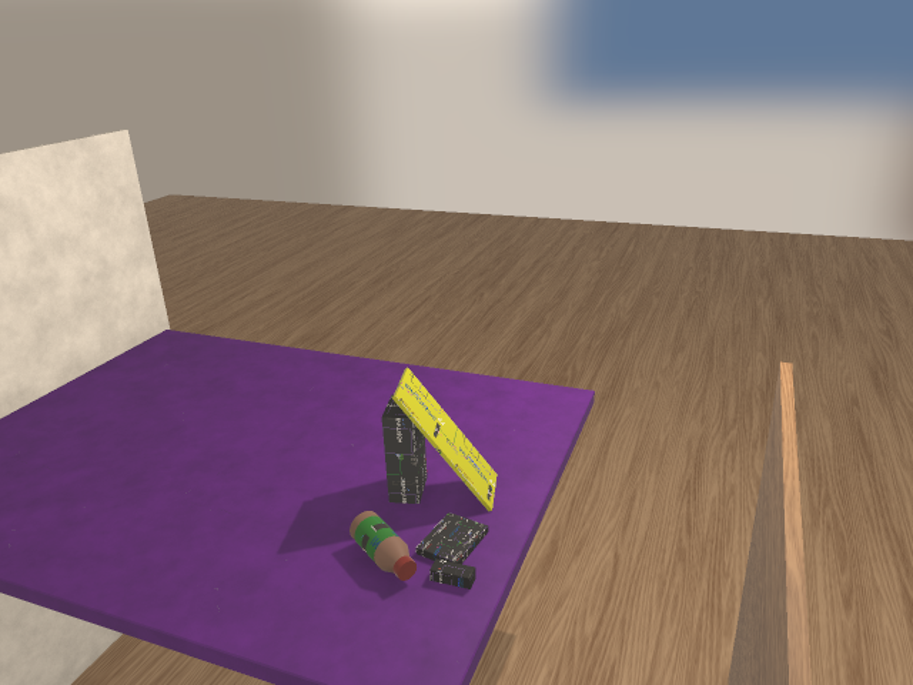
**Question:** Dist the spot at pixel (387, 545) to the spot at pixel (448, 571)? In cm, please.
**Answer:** 9.1 centimetres

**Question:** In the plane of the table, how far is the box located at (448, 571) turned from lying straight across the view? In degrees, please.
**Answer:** 19 degrees

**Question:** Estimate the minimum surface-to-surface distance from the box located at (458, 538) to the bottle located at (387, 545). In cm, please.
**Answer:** 1.9 centimetres

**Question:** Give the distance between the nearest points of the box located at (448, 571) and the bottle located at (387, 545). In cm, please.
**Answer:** 1.8 centimetres

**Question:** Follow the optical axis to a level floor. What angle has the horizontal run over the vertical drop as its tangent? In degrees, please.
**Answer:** 66 degrees

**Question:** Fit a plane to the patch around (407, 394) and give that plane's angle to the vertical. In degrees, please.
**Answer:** 36 degrees

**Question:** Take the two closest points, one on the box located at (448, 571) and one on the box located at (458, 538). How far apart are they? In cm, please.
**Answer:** 0.7 centimetres

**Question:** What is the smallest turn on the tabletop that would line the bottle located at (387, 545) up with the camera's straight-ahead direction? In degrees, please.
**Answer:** 34 degrees

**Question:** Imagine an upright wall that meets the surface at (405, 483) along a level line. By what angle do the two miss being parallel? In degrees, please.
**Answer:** 0 degrees

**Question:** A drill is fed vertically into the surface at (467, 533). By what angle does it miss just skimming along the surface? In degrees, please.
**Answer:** 90 degrees

